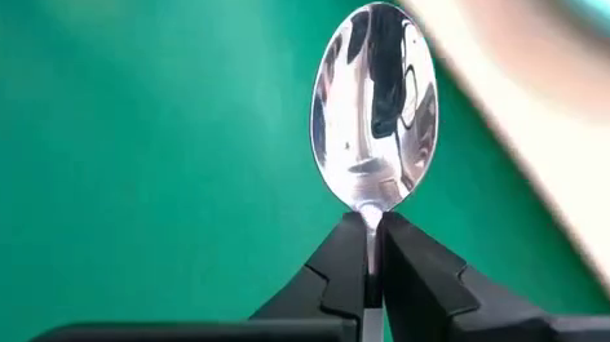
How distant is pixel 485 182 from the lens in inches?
7.72

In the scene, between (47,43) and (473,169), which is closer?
(473,169)

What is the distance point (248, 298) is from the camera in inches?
8.18

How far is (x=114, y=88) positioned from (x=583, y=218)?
0.274m

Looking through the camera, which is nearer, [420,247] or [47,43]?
[420,247]

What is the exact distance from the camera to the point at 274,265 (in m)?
0.211

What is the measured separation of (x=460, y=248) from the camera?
187 mm

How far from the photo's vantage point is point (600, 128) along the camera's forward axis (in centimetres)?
18.2

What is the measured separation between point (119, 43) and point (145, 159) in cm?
9.5

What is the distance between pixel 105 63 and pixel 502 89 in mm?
247

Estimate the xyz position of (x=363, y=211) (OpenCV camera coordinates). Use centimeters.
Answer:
(1.5, 1.0, 10.5)

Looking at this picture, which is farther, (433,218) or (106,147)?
(106,147)

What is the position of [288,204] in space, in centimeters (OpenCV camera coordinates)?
(-0.8, 1.8, 22.2)

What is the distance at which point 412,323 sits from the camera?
7.6 centimetres

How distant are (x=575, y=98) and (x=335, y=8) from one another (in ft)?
0.488

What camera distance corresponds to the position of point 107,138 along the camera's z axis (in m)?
0.263

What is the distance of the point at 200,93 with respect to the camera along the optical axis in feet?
0.856

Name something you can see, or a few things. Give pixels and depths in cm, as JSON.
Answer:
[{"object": "spoon", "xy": [374, 102], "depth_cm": 10.8}]
